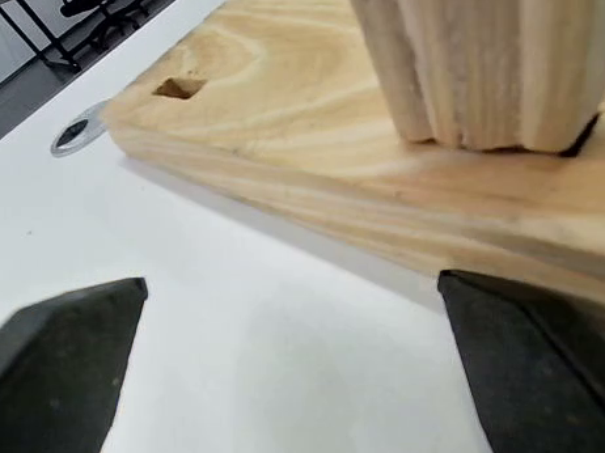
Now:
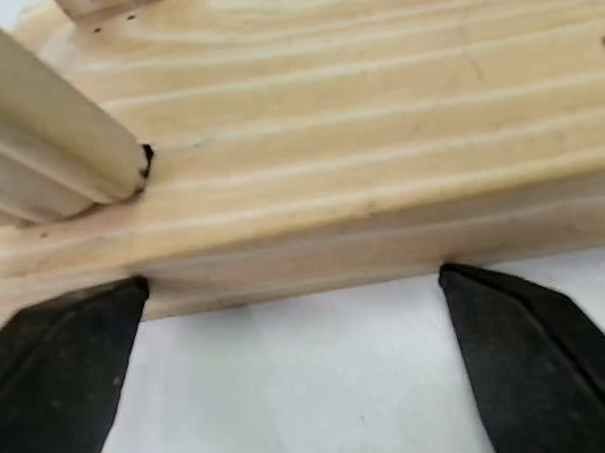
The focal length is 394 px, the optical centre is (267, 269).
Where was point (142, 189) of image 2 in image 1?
moved
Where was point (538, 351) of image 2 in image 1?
on the gripper
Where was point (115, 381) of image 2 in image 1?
on the gripper
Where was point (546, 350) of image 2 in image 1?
on the gripper
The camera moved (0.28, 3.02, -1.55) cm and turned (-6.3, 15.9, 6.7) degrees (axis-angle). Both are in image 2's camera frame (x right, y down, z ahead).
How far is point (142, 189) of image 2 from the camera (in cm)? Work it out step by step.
Same point in image 1: it moved, so can't triangulate
Estimated depth ≈ 9.5 cm
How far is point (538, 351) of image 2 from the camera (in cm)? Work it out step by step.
Same point in image 1: it moves with the camera, so can't triangulate
Estimated depth ≈ 6.2 cm
